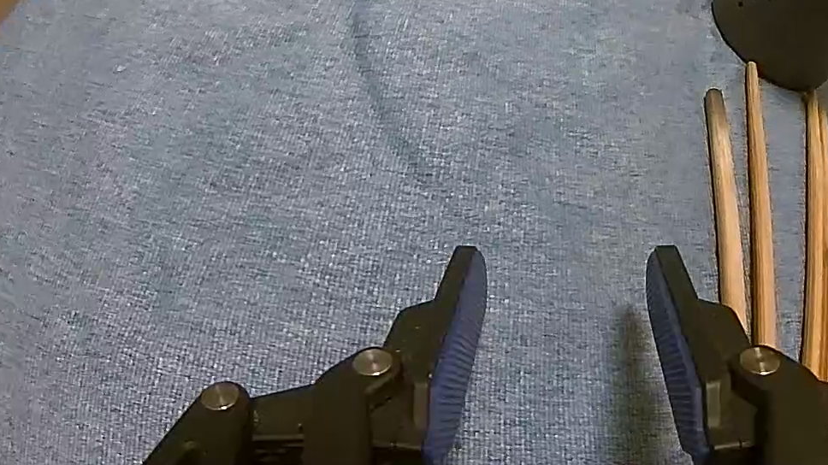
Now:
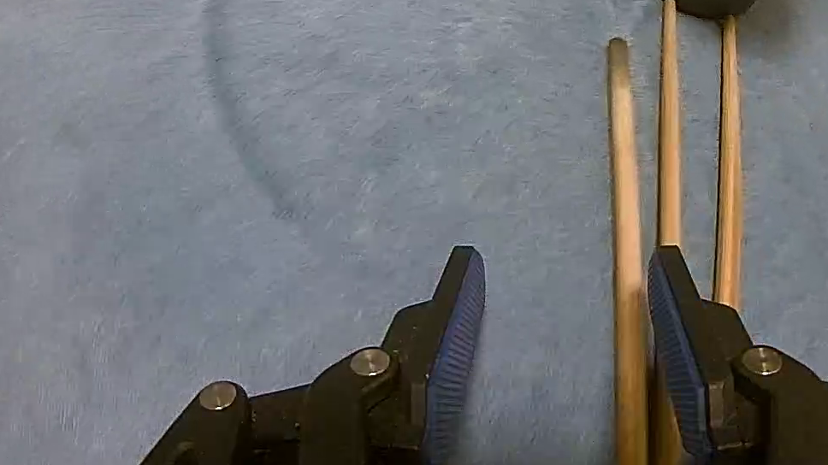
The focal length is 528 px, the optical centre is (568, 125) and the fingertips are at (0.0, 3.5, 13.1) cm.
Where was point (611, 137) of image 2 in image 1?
[712, 169]
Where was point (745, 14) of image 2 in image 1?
[820, 88]
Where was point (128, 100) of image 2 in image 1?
[263, 51]
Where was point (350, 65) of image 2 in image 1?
[488, 66]
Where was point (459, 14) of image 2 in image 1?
[584, 45]
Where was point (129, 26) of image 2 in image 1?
out of view
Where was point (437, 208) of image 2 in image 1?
[561, 200]
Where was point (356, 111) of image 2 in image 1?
[493, 105]
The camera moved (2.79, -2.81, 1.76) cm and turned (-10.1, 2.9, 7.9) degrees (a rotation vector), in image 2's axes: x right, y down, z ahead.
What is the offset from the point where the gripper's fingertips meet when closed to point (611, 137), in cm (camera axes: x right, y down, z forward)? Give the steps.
Match in image 1: (712, 169)
Lens distortion: small
With the camera's turn undone = (712, 169) rotated by (10.1, -2.9, -7.9) degrees = (682, 58)
Disparity in y = 58 − 137 = -79 px
Pixels from centre = 58 − 125 = -67 px
Depth = (focal length × move down − pixels from centre × move ahead) ÷ disparity = (528 × (-2.81) − (-67) × 1.76) ÷ (-79) = (-1483.68 − (-117.92)) ÷ (-79) = -1365.76 ÷ (-79) = 17.3 cm
Right of the camera = (x − centre x) × depth ÷ focal length = (611 − 568) × 17.3 ÷ 528 = 1.4 cm
Down from the camera = (y − centre y) × depth ÷ focal length = (137 − 125) × 17.3 ÷ 528 = 0.4 cm
Offset = (right, down, depth) − fingertips = (1.4, 0.4, 17.3) − (0.0, 3.5, 13.1) = (1.4, -3.1, 4.2) cm
Would closing now pinch that exact spot? no
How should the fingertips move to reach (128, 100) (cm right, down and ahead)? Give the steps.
Match in image 1: (263, 51)
Lens distortion: large, but it mostly cancels out here
With the camera's turn undone = (263, 51) rotated by (10.1, -2.9, -7.9) degrees = (200, -3)
Disparity in y = -3 − 100 = -103 px
Pixels from centre = -3 − 125 = -128 px
Depth = (focal length × move down − pixels from centre × move ahead) ÷ disparity = (528 × (-2.81) − (-128) × 1.76) ÷ (-103) = (-1483.68 − (-225.28)) ÷ (-103) = -1258.4 ÷ (-103) = 12.2 cm
Right of the camera ≈ -13.7 cm
Down from the camera ≈ -0.8 cm
Offset = (right, down, depth) − fingertips = (-13.7, -0.8, 12.2) − (0.0, 3.5, 13.1) = (-13.7, -4.3, -0.9) cm
Would closing now pinch that exact spot? no
